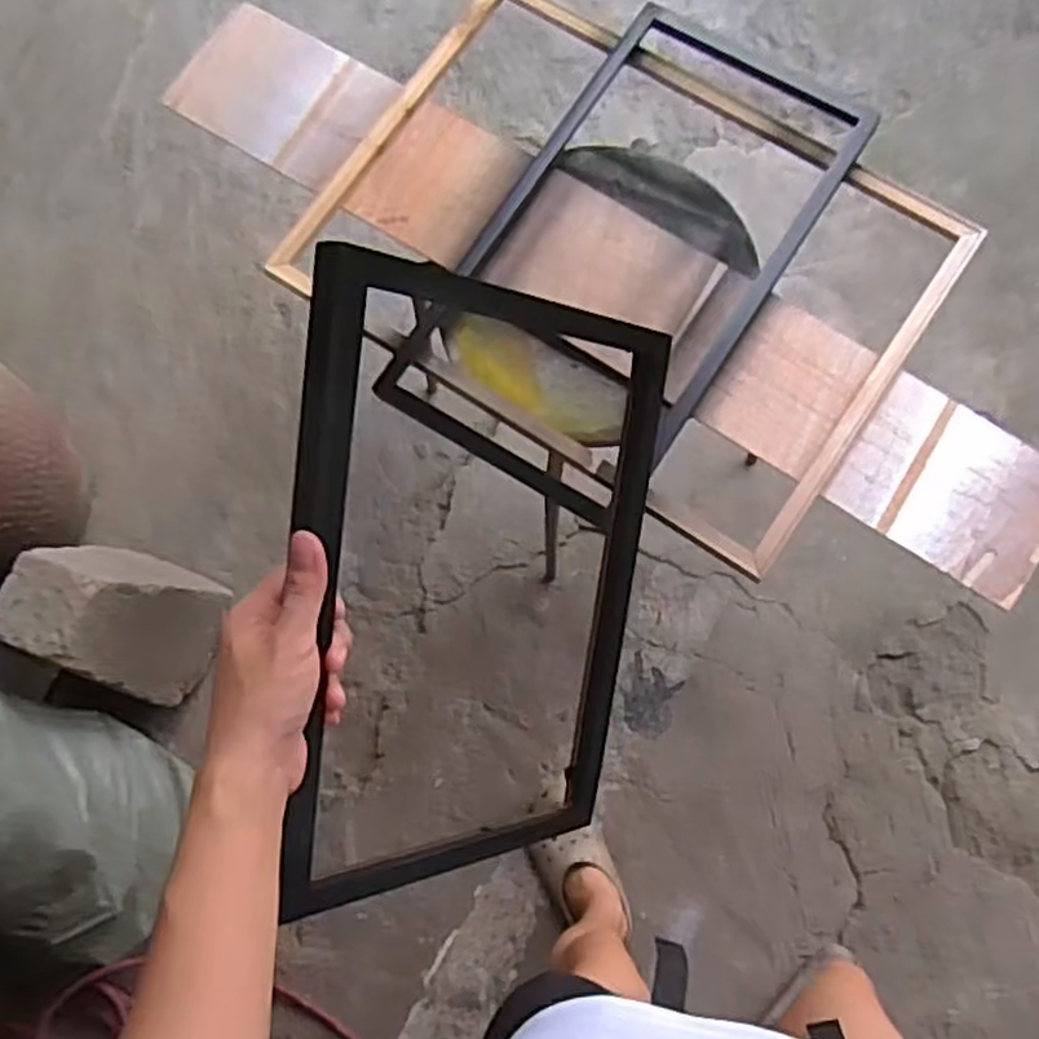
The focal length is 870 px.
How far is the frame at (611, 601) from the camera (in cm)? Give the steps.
Endpoints: (352, 242), (287, 923)
True size ≈ 45.3 cm
Size in pixels = √((352 - 287)² + (923 - 242)²) = 684 px
Distance = focal length · true size / size in pixels = 870 · 45.3 / 684 = 57.6 cm
